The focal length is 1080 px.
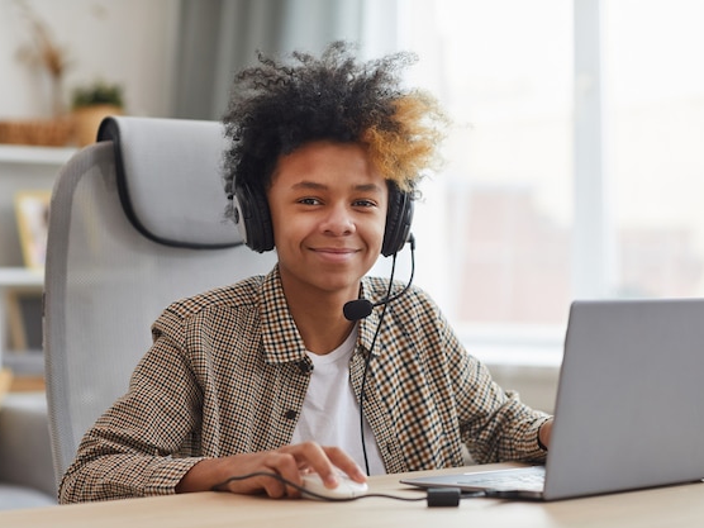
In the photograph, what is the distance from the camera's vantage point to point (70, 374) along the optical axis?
1.49m

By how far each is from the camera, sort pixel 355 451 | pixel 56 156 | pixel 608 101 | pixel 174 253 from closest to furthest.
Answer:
pixel 355 451 < pixel 174 253 < pixel 608 101 < pixel 56 156

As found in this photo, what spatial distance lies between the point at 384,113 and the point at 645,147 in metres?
1.43

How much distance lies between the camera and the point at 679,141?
2.55 m

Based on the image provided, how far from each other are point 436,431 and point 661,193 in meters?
1.40

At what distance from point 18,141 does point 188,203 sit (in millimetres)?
1635

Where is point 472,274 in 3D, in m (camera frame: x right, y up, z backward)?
(0.34, -0.03, -3.03)

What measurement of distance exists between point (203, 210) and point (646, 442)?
0.81m

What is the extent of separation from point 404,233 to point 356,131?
0.15 metres

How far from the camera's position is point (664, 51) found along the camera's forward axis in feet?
8.47

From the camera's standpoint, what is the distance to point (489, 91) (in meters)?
2.92

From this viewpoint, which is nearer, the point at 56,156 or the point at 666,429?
the point at 666,429

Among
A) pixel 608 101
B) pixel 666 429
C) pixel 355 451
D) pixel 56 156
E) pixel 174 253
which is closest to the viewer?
pixel 666 429

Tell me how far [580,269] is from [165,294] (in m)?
1.38

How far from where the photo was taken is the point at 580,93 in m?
2.65

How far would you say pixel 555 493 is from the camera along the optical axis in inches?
38.5

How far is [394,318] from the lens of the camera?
1465 mm

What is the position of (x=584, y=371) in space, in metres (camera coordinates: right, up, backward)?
(0.21, -0.10, -0.96)

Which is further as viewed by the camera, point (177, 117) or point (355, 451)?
point (177, 117)

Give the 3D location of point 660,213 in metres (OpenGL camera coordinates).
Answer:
(0.75, 0.12, -2.62)

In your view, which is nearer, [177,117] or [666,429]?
[666,429]

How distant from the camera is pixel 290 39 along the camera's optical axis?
116 inches

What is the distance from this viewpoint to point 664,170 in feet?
8.48
